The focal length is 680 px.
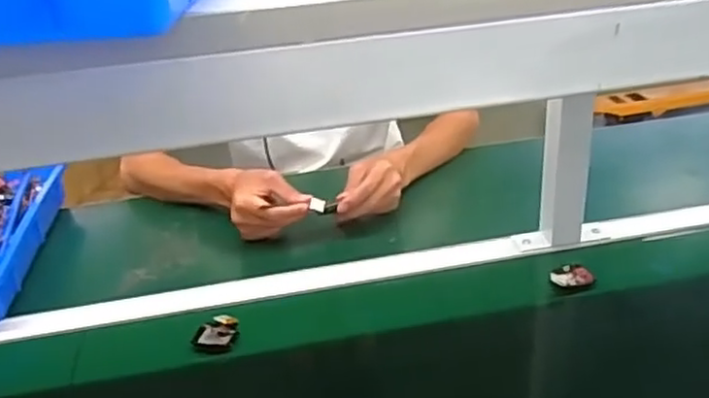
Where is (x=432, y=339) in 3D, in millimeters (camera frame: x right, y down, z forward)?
(128, 230, 1118)

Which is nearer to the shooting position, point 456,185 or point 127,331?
point 127,331

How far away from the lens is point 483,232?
1120mm

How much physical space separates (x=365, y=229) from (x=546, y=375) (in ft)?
1.042

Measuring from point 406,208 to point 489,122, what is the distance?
0.193m

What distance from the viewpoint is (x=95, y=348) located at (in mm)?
754

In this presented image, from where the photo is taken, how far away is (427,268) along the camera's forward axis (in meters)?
0.860

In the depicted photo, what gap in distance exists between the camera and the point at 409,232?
114.3 cm

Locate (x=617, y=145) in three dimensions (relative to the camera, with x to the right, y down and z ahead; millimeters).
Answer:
(545, -112, 1413)

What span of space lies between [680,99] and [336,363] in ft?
6.319

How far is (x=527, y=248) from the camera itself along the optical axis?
0.842 meters

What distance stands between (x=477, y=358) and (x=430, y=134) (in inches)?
14.69

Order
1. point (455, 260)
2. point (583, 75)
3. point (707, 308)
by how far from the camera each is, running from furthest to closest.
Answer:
point (707, 308)
point (455, 260)
point (583, 75)

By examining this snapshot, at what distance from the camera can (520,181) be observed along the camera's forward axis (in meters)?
1.086

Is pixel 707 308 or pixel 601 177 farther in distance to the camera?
pixel 601 177

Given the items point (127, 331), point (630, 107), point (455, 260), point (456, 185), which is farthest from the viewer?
point (630, 107)

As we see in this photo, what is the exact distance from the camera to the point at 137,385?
3.790ft

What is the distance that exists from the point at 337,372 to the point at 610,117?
176.2cm

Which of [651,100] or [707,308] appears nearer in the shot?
[707,308]

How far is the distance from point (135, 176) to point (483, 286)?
53.5 cm

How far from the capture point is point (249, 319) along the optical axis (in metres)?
1.144

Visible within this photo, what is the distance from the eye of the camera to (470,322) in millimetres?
1101

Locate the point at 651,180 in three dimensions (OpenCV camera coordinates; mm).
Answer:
(595, -38, 1367)
